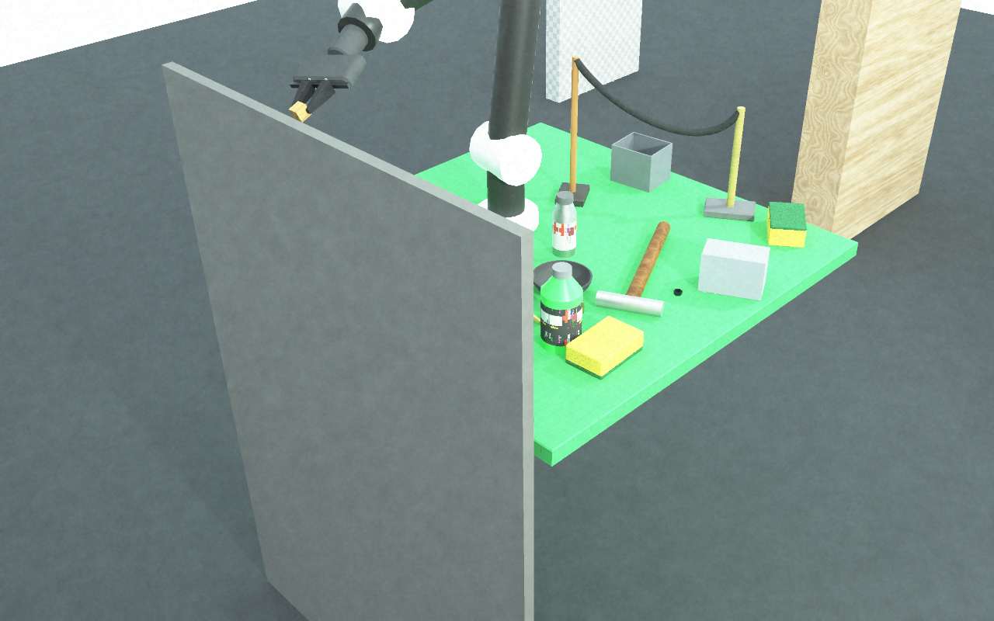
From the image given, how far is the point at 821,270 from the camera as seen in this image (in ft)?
5.990

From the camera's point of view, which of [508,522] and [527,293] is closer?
[527,293]

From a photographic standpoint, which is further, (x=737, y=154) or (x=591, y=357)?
(x=737, y=154)

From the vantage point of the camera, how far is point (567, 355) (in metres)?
1.586

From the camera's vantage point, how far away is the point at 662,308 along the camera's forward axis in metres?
1.694

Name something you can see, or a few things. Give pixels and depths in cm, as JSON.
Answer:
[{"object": "sponge", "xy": [604, 347], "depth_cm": 157.0}, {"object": "block", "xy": [299, 112], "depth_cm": 160.1}]

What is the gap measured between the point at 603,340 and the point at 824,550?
111.8 cm

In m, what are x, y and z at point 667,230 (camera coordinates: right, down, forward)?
(0.313, -0.147, 1.901)

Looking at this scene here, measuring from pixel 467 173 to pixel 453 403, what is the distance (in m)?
0.837

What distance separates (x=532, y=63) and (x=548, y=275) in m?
0.369

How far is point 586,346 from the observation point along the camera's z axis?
1.573m

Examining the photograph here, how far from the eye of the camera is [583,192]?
2.044 metres

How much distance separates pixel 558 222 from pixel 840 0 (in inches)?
68.86

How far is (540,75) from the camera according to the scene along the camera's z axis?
4969mm

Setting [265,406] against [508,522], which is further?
[265,406]

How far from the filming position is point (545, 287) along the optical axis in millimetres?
1581

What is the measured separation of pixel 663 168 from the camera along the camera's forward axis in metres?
2.086

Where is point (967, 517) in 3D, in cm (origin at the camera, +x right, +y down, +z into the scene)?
(111.9, 49.2, 246.6)
